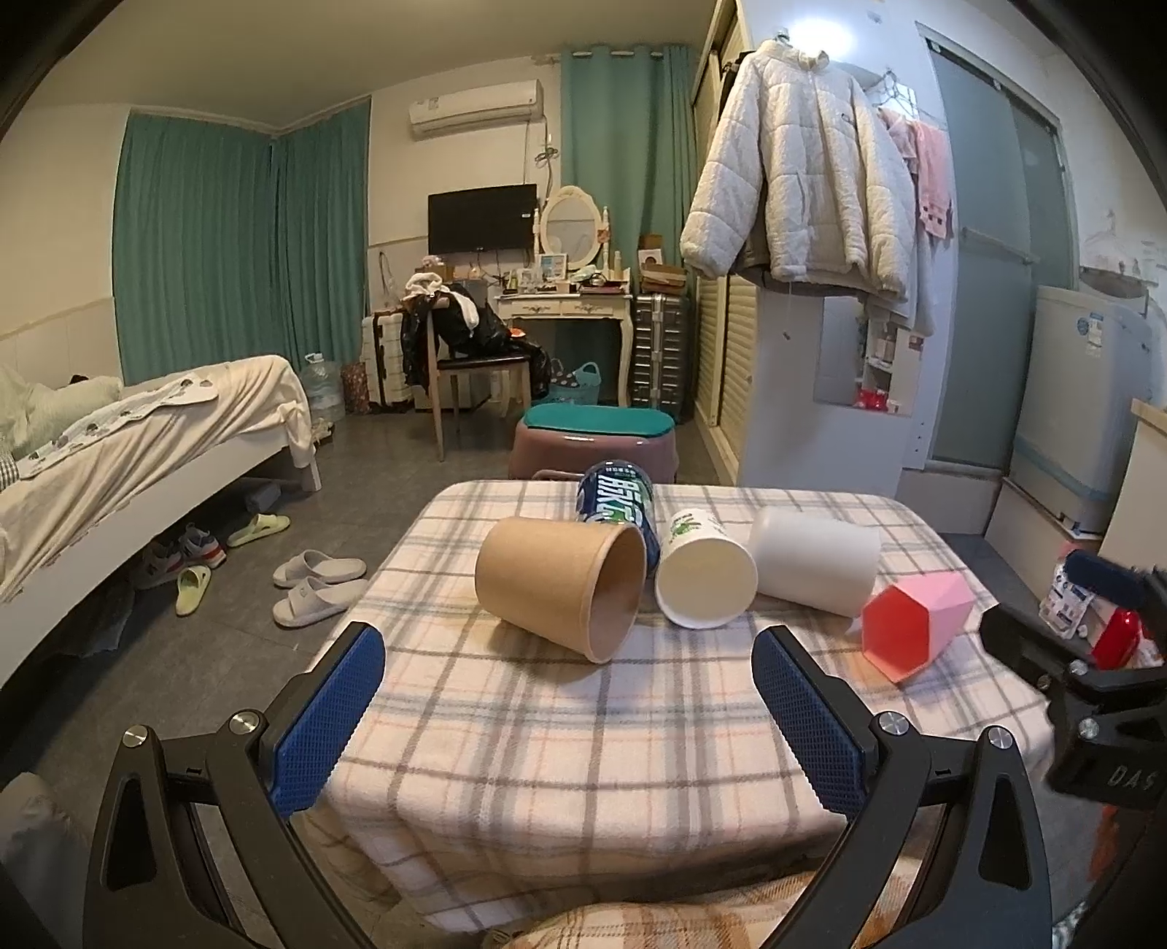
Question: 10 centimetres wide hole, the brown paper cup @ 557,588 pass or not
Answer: yes

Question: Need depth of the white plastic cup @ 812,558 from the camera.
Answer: 28.9 centimetres

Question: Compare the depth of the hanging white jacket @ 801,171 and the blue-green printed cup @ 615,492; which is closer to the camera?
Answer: the blue-green printed cup

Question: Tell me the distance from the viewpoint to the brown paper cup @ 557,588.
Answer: 25.1 centimetres

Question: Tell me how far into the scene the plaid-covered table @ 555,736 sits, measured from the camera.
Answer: 22.6 centimetres

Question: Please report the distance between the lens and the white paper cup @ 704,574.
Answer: 29.2 centimetres

